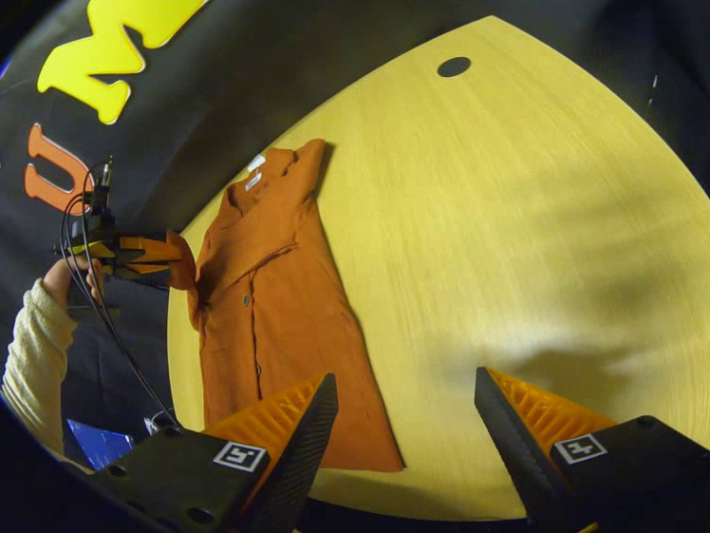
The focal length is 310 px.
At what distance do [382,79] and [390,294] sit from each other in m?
0.440

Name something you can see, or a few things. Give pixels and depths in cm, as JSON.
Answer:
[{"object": "yellow wooden table", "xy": [534, 239], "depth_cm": 22.4}, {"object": "orange ribbed button-up garment", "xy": [272, 296], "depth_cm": 44.0}]

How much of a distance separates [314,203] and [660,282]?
43.4cm

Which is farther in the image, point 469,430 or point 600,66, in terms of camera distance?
point 600,66

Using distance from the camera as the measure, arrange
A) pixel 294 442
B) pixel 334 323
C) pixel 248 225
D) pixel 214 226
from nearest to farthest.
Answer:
pixel 294 442
pixel 334 323
pixel 248 225
pixel 214 226

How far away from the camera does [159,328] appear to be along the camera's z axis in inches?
41.65

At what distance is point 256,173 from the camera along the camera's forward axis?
24.37 inches

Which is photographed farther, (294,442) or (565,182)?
(565,182)

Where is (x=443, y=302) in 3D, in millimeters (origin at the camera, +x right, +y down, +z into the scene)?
(80, 38, 269)

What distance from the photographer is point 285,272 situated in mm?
437

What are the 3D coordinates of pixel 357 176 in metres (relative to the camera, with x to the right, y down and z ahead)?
(0.001, -0.141, 0.405)

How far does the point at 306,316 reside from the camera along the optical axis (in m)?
0.382

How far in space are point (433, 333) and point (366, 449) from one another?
163mm

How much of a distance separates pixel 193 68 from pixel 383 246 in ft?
1.543

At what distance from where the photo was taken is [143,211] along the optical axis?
70.3 centimetres

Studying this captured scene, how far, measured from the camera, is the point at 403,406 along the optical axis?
0.265 m

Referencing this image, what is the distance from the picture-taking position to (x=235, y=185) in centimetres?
66.5

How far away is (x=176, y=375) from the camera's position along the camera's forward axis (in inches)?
28.29
